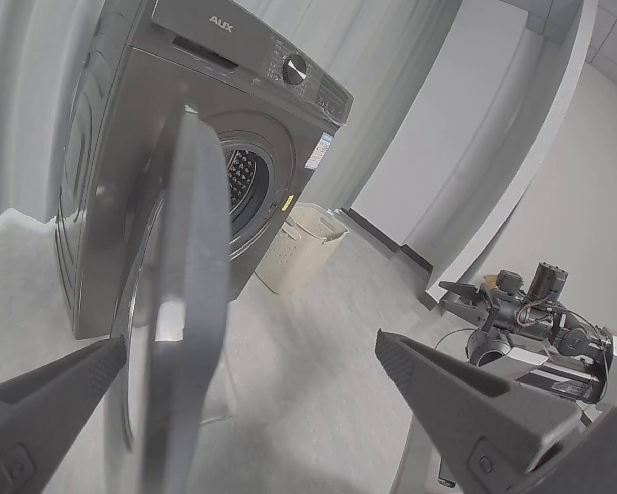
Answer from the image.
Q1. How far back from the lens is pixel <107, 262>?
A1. 0.43m.

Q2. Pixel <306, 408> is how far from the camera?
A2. 0.82m.

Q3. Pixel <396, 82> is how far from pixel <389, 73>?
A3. 0.22m.

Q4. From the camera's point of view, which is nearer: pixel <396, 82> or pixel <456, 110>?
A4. Pixel <396, 82>.

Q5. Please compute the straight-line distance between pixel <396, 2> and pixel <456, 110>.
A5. 1.39m.

